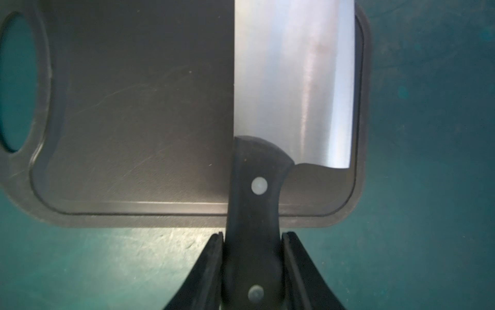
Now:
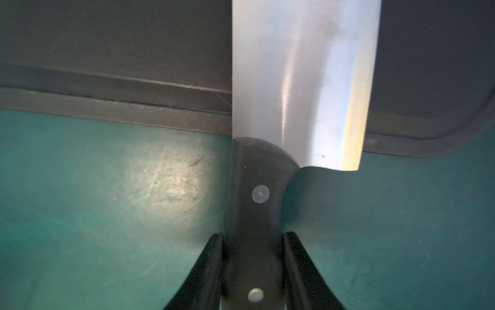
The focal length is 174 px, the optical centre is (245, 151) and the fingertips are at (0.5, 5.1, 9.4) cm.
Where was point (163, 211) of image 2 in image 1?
[167, 282]
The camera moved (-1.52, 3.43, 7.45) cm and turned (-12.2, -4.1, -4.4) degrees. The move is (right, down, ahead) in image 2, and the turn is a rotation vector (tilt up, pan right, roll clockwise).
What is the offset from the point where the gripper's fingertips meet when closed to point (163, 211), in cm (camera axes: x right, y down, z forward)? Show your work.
In image 1: (167, 282)
Lens distortion: small
With the camera's turn undone = (167, 282) rotated by (12.2, 4.1, 4.4) degrees = (182, 224)
Parallax in x = 182 - 163 = 19 px
Pixels from centre = 182 - 245 = -63 px
Depth = (focal length × move right - pixels from centre × move ahead) / parallax = (174 × (-1.52) - (-63) × 7.45) / 19 = (-264.48 - (-469.35)) / 19 = 204.87 / 19 = 10.8 cm
Right of the camera ≈ -5.1 cm
Down from the camera ≈ 3.5 cm
Offset = (right, down, depth) - fingertips = (-5.1, 3.5, 10.8) - (0.5, 5.1, 9.4) = (-5.6, -1.6, 1.4) cm
If I closed now, would that point be between the fingertips? no
